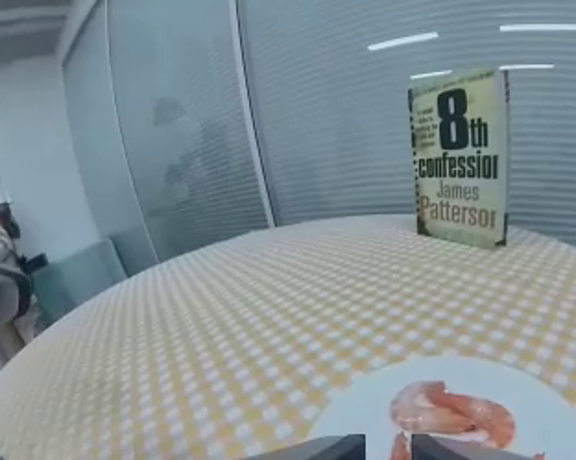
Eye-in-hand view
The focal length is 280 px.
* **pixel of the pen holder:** no pen holder in this image
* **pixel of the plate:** [575, 429]
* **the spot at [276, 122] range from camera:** 966 mm
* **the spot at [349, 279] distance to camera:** 344 mm
